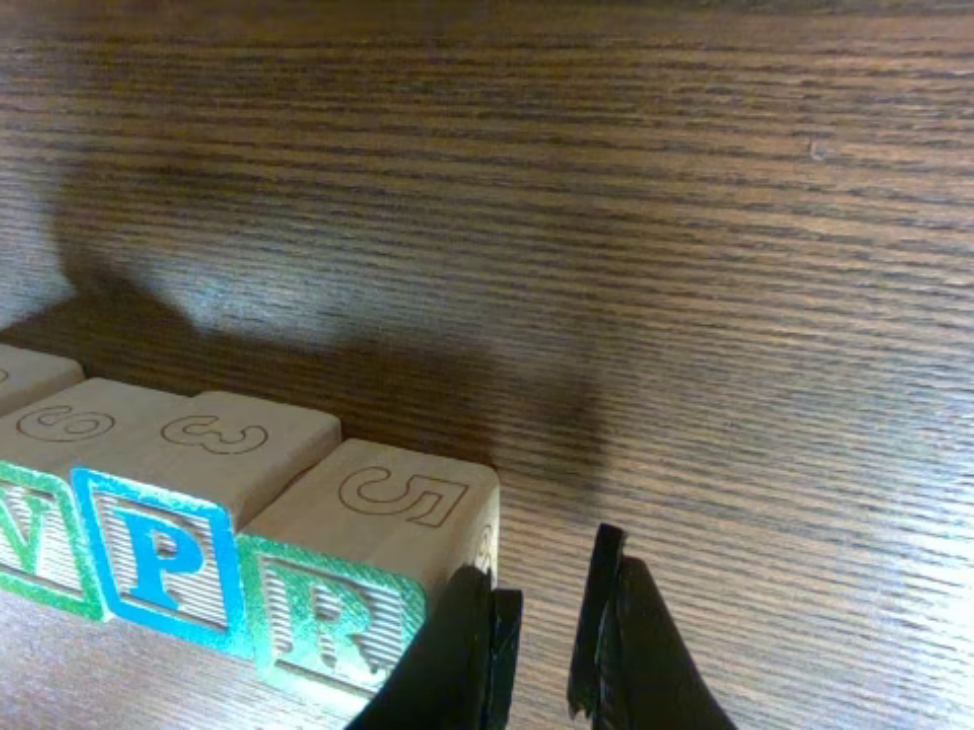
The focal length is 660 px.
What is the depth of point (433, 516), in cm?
9.8
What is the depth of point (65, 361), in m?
0.13
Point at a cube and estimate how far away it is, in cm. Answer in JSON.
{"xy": [356, 548], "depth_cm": 9.1}
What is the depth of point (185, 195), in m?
0.11
